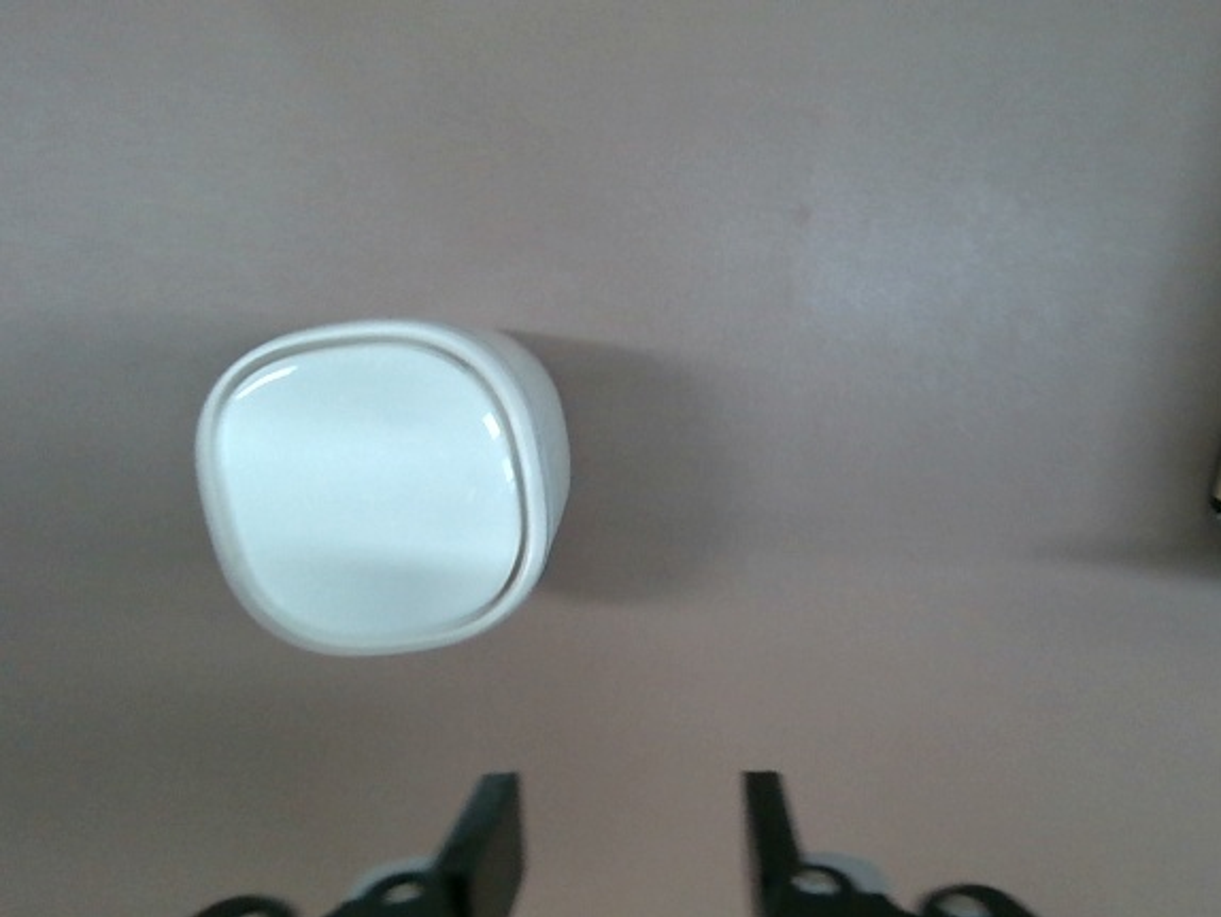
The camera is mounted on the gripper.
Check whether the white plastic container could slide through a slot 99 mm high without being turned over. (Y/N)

N

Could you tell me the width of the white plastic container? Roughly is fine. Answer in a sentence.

The white plastic container is roughly 162 mm across.

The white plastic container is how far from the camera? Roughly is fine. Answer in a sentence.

The white plastic container appears at a camera distance of 324 mm.

